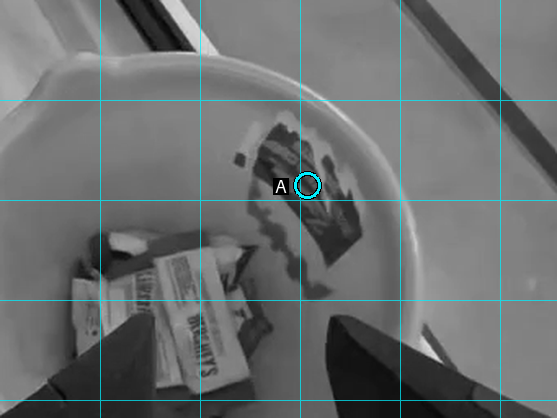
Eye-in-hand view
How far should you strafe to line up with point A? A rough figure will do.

34 mm right or so.

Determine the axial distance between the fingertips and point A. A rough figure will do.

It's 134 mm.

